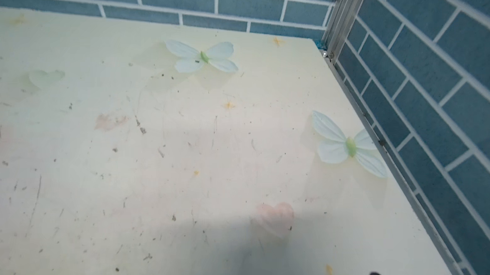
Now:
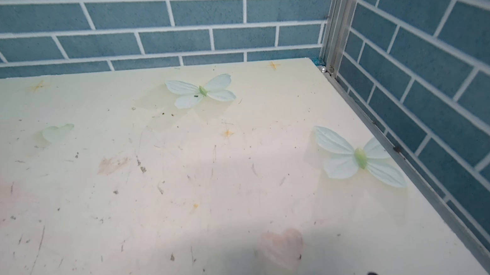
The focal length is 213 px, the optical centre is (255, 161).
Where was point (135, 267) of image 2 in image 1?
[138, 224]
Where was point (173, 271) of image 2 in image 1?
[174, 230]
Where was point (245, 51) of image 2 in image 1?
[249, 21]
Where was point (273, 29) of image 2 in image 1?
[281, 2]
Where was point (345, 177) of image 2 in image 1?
[335, 162]
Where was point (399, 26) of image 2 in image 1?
[403, 24]
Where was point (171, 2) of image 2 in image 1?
out of view
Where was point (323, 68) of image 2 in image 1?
[324, 53]
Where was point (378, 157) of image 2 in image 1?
[365, 148]
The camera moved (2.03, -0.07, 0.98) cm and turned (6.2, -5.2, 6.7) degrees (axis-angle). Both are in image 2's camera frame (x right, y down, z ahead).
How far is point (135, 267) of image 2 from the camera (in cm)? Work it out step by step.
In image 1: (138, 224)
Lens distortion: small, but non-square pixels can throw off triangulation
Depth ≈ 16.3 cm
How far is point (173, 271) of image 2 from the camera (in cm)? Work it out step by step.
In image 1: (174, 230)
Lens distortion: small, but non-square pixels can throw off triangulation
Depth ≈ 16.3 cm
